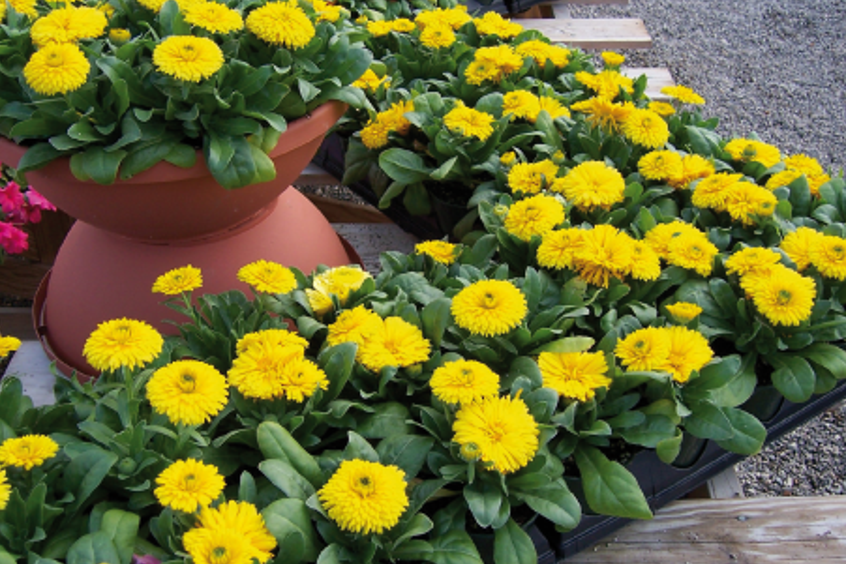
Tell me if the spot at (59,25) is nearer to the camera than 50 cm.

no

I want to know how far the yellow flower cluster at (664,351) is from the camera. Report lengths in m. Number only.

1.012

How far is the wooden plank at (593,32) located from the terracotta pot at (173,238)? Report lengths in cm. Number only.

98.7

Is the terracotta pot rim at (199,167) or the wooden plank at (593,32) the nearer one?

terracotta pot rim

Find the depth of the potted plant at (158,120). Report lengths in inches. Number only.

43.0

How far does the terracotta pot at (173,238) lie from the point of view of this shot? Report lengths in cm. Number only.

118.5

